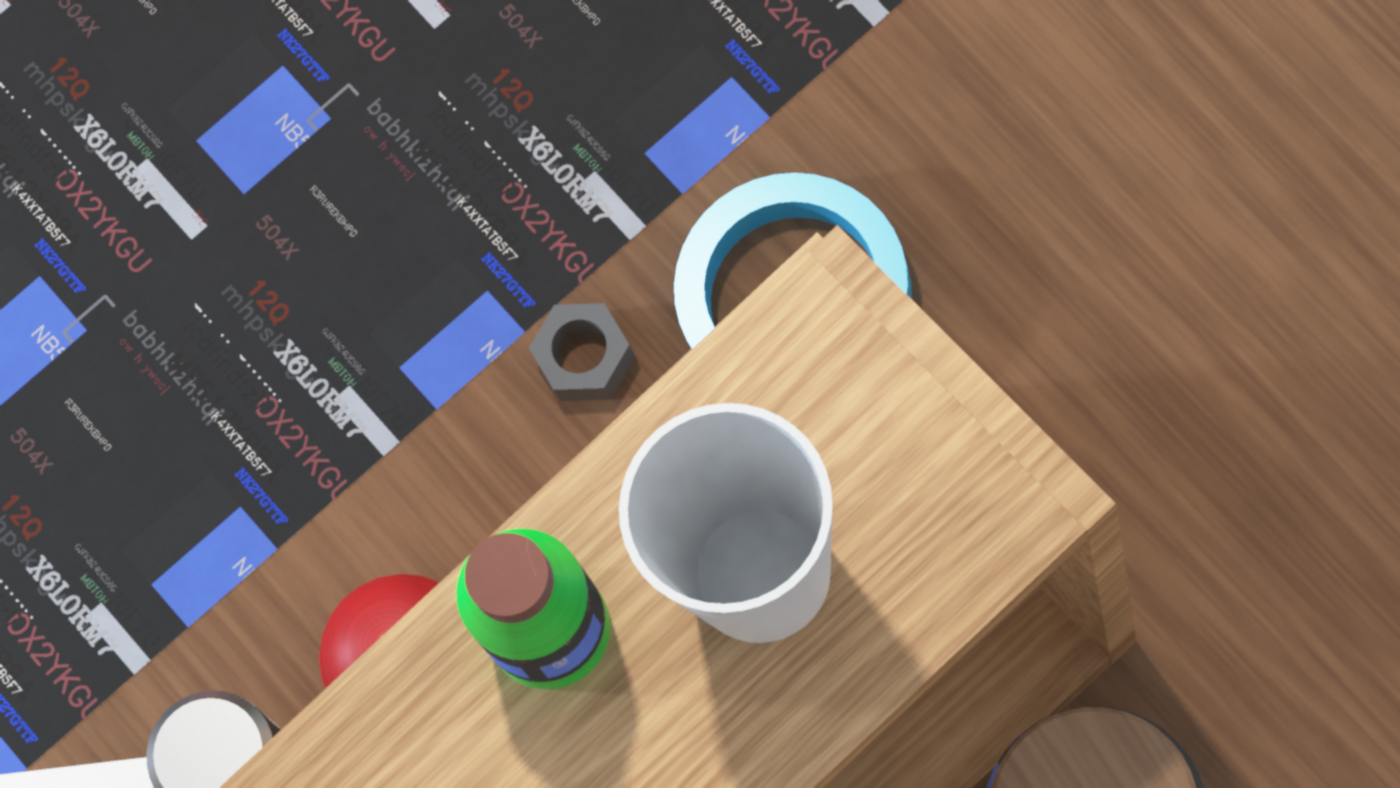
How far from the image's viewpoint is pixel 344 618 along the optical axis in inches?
73.10

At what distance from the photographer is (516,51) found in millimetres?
2989

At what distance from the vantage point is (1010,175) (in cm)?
193.1

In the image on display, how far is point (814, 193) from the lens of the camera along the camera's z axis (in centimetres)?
191.5

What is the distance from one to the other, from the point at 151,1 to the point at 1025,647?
4.379ft

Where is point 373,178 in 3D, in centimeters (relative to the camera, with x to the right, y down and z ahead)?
(-22.2, -14.7, 297.9)

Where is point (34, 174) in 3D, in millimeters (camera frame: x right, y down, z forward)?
(-457, -151, 3011)

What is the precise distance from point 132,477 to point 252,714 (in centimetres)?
119.1

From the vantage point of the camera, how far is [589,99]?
297.4 cm

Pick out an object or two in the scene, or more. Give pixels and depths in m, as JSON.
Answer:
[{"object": "cup", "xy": [732, 520], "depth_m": 1.635}, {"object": "bottle", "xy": [533, 608], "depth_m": 1.545}]

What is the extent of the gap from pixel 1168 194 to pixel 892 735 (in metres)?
0.270

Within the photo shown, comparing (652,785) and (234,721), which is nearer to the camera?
(652,785)

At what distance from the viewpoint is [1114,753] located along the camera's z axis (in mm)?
1722

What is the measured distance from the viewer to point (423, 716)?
1635 mm

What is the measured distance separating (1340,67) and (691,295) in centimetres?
30.3

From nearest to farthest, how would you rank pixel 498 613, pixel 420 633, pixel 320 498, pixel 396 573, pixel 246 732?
1. pixel 498 613
2. pixel 420 633
3. pixel 246 732
4. pixel 396 573
5. pixel 320 498

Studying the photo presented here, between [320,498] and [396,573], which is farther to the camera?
[320,498]

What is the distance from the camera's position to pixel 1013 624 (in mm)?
1865
